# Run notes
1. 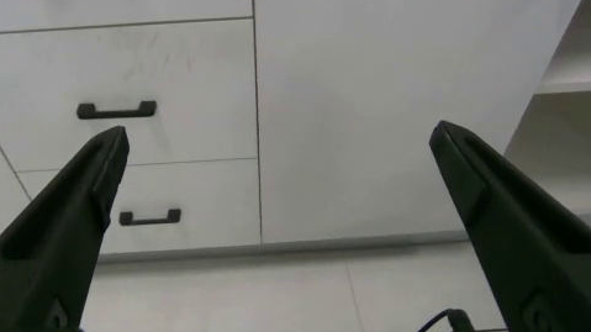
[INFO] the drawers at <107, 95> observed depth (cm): 51.5
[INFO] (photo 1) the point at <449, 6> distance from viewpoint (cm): 49.9
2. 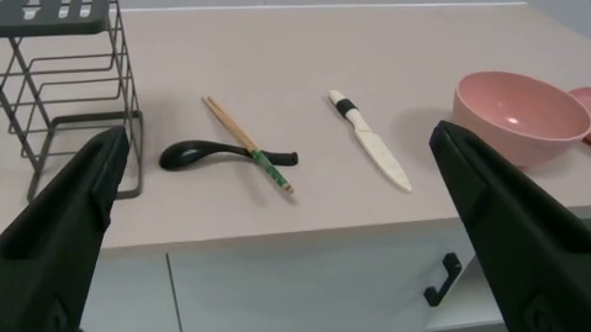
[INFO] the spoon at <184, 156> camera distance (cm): 45.9
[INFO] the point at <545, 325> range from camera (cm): 8.6
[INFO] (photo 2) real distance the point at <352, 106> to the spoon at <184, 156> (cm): 24.6
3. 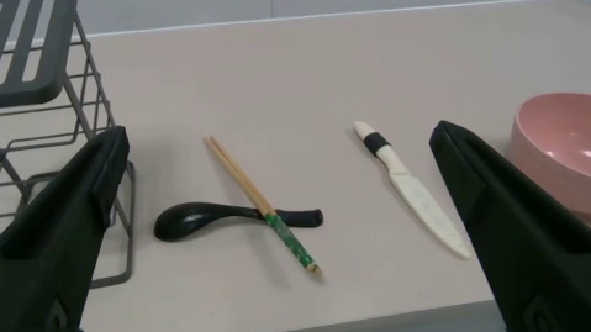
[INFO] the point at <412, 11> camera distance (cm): 82.4
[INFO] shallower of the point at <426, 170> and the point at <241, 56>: point at <426, 170>
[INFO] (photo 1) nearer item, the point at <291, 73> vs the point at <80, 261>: point at <80, 261>
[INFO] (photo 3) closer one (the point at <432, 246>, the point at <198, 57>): point at <432, 246>
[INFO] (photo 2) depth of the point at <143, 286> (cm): 45.1
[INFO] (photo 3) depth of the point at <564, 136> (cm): 47.3
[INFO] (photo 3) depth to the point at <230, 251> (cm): 37.4
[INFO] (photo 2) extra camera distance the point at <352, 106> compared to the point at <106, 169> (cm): 46.9
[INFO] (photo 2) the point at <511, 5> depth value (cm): 101.0
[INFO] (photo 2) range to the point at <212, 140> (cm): 51.2
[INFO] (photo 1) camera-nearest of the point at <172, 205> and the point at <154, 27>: point at <154, 27>
